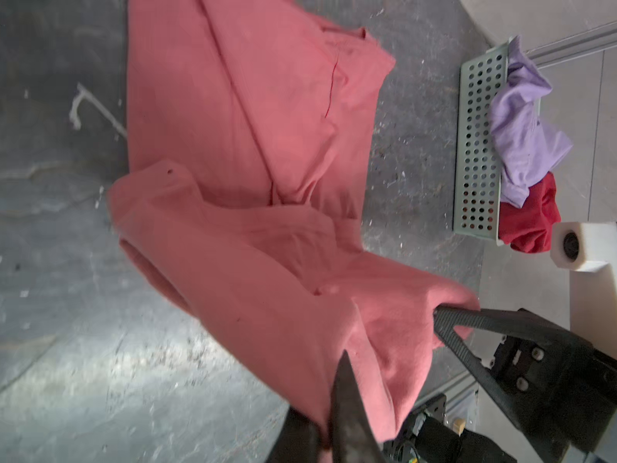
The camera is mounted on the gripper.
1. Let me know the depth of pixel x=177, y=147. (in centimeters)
Close to 20.4 cm.
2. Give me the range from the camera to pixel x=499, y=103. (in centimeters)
Somewhere near 38.9 cm.
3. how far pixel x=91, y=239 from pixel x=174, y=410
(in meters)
It comes to 0.144 m.
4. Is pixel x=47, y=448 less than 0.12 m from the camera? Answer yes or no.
no
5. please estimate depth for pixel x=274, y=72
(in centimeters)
I'd say 23.6 cm.
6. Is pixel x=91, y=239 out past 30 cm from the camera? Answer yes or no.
no
